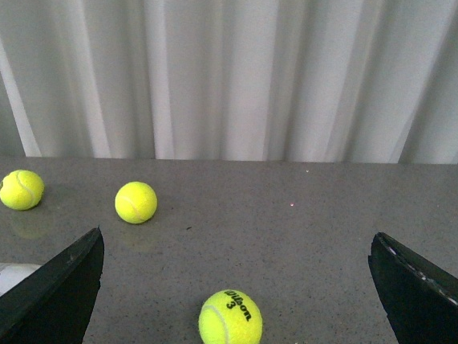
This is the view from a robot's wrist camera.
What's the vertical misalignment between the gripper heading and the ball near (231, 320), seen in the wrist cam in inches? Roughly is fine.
Move 8 in down.

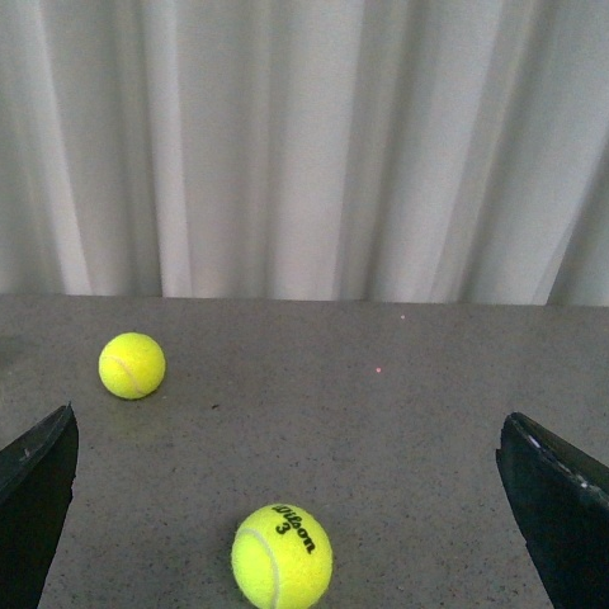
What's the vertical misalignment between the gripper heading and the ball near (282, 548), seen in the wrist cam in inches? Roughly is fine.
Move 8 in down.

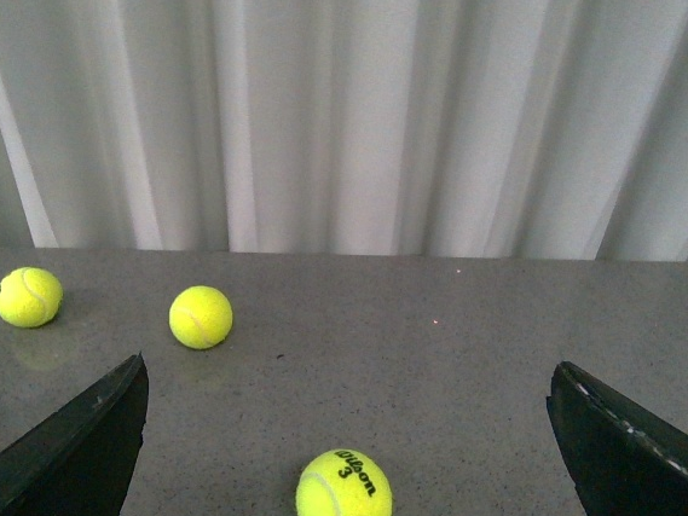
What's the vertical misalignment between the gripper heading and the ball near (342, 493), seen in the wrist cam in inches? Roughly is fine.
Move 8 in down.

